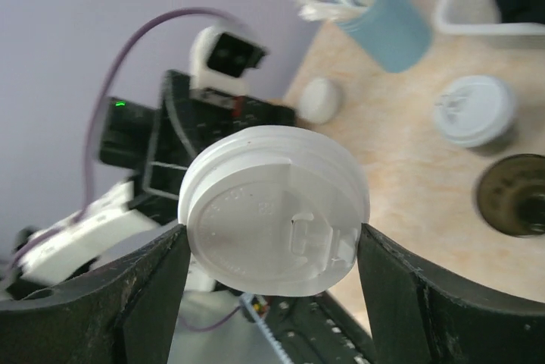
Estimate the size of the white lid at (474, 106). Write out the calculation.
Actual size ≈ 8.8 cm
Edge pixels: (474, 76), (474, 148)
Apparent size = 148 − 76 = 72 px
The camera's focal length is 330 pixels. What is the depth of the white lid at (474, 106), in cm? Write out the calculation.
Distance from the camera = focal length × actual size ÷ apparent size = 330 × 8.8 ÷ 72 = 40.3 cm
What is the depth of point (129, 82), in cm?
68.2
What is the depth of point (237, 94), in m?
0.317
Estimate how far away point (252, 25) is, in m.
0.772
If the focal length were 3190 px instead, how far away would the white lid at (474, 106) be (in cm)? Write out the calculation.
Distance from the camera = focal length × actual size ÷ apparent size = 3190 × 8.8 ÷ 72 = 389.9 cm
